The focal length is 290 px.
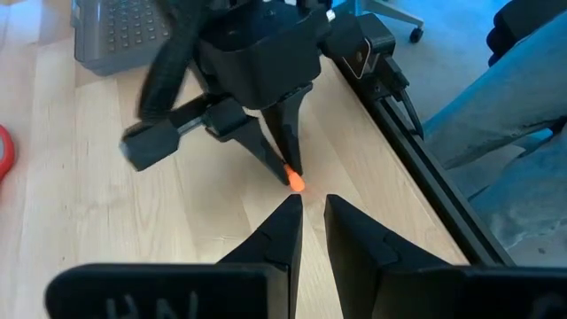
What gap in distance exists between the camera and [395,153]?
267 millimetres

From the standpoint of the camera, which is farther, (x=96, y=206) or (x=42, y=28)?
(x=42, y=28)

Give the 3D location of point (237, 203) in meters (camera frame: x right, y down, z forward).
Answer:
(-0.041, 0.035, 0.247)

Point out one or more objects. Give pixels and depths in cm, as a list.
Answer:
- black frame rail [416, 168]: 25.0 cm

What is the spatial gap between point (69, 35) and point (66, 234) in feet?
0.94

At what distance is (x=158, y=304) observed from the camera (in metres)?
0.04

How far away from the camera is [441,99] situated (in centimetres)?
128.2

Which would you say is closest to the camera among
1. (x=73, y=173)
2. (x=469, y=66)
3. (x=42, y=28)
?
(x=73, y=173)

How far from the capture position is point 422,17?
157.8 centimetres

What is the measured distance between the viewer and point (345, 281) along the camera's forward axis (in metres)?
0.08

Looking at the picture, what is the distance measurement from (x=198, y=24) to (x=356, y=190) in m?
0.17

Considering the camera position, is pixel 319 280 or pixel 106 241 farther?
pixel 106 241

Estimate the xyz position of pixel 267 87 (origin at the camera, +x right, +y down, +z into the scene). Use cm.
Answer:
(-1.0, -3.9, 14.9)

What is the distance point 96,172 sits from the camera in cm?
27.2

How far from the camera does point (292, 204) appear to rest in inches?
3.82

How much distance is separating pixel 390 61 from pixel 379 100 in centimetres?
4.3

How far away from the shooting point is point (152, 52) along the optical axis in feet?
1.10

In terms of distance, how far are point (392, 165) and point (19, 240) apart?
0.33m
